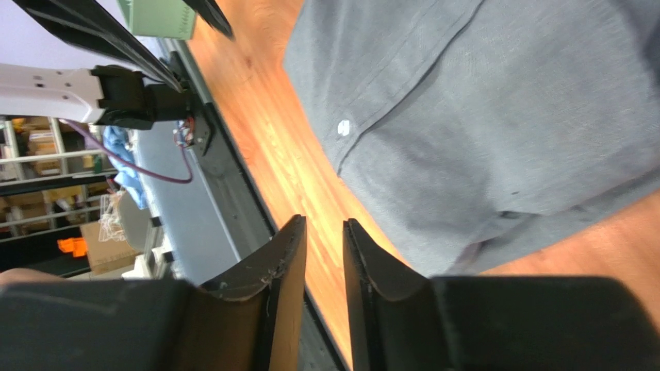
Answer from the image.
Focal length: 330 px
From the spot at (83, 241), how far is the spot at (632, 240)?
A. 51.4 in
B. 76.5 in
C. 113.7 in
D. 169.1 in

D

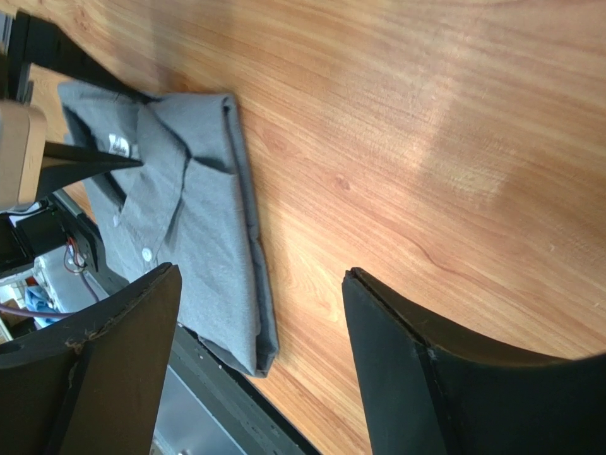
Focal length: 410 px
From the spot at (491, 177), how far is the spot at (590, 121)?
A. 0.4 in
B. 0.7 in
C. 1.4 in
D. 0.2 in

C

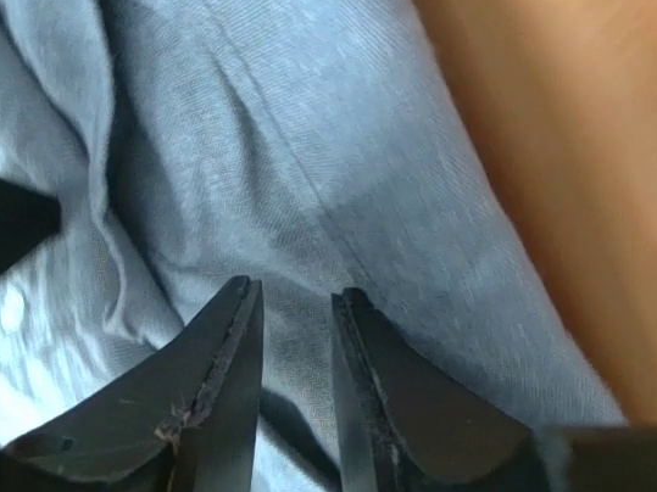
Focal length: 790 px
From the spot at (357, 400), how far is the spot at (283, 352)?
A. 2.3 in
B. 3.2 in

A

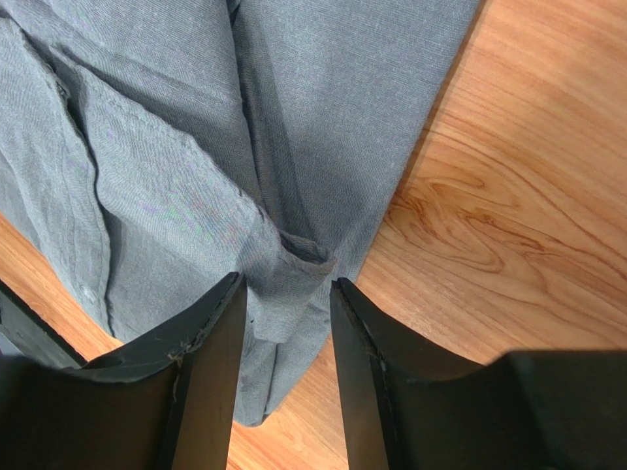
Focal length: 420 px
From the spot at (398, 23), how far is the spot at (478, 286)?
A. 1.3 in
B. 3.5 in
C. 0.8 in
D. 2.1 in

B

